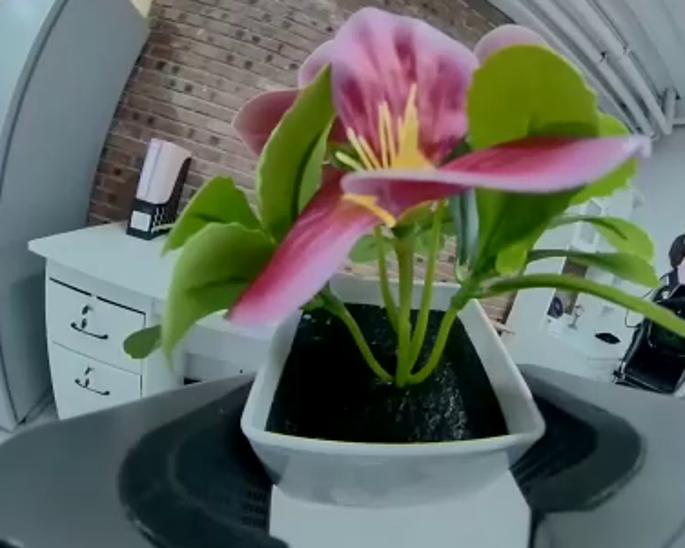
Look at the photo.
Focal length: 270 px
In this image, which is closer: the pink flowers near (390,121) or the surface at (323,11)?
A) the pink flowers near (390,121) B) the surface at (323,11)
Answer:
A) the pink flowers near (390,121)
Relative to the white pot near (390,452), how far back does the surface at (159,299) sit?
A) 30.8 centimetres B) 54.4 centimetres C) 9.9 centimetres D) 17.4 centimetres
Answer:
B) 54.4 centimetres
Quick one: depth of the surface at (219,345)?
A) 274.2 centimetres B) 179.7 centimetres C) 117.8 centimetres
Answer:
C) 117.8 centimetres
Estimate depth: the surface at (234,399).
A) 5.4 centimetres B) 8.2 centimetres C) 3.6 centimetres
Answer:
B) 8.2 centimetres
How far is the white pot near (390,452) away from the pink flowers near (390,121)?
A) 18.6 centimetres B) 8.8 centimetres
Answer:
B) 8.8 centimetres
how far is the surface at (234,399) from the surface at (323,11) in real life
A) 150.2 centimetres B) 293.2 centimetres C) 76.9 centimetres
Answer:
A) 150.2 centimetres
Q: distance between the surface at (153,128) and the surface at (159,299)?
A) 25.6 centimetres B) 149.2 centimetres C) 82.8 centimetres D) 46.0 centimetres
Answer:
C) 82.8 centimetres
